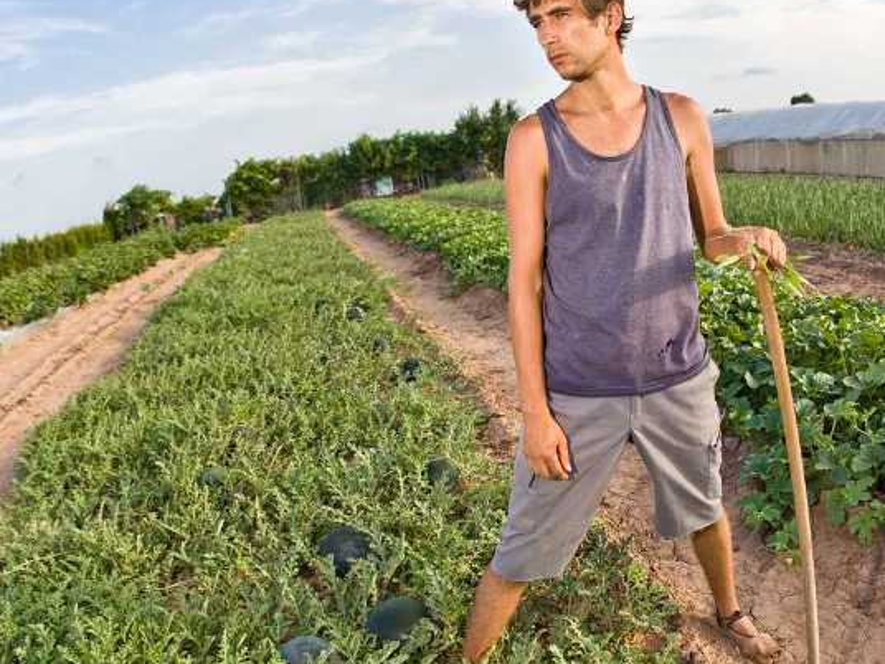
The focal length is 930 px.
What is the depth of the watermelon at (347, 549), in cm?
392.6
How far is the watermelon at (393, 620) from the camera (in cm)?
330.7
